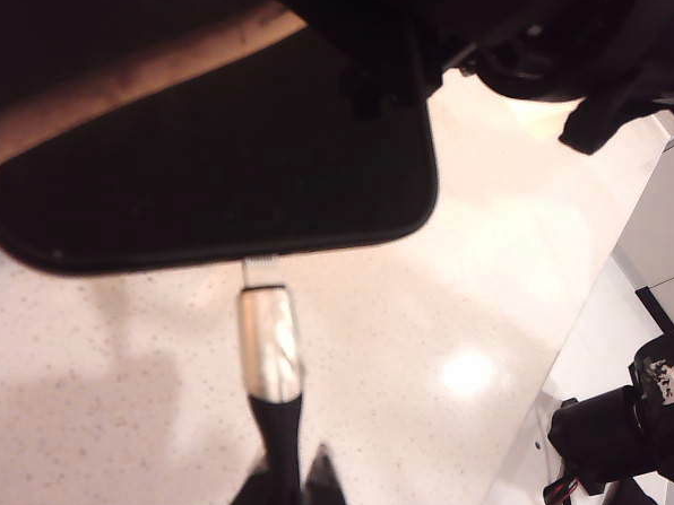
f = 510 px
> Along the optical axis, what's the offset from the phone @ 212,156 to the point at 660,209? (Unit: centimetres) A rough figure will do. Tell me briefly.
About 211 centimeters.
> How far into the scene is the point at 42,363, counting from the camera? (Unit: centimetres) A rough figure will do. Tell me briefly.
I'd estimate 15 centimeters.
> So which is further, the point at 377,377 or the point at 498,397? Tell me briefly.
Farther: the point at 498,397
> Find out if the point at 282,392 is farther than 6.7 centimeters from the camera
Yes.
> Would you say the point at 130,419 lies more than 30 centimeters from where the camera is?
No.
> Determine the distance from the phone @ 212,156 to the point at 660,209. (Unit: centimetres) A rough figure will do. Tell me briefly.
Somewhere around 255 centimeters.
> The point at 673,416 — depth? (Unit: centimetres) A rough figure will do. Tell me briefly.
The depth is 32 centimeters.
